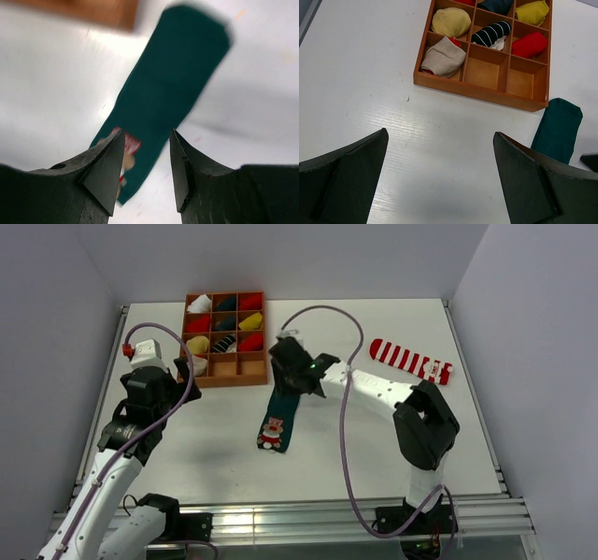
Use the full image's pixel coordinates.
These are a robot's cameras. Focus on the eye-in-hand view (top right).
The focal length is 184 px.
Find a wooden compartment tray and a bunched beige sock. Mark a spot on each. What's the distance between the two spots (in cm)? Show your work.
Wooden compartment tray: pixel (478, 91), depth ≈ 34.2 cm
Bunched beige sock: pixel (442, 58), depth ≈ 33.2 cm
Offset across the image ≈ 8.9 cm
Depth offset = 34.2 − 33.2 = 1.0 cm
Distance = √(offset across the image² + depth offset²) = √(8.9² + 1.0²) = 9.0 cm
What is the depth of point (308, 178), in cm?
6.5
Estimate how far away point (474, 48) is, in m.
0.360
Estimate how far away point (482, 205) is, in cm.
33.5
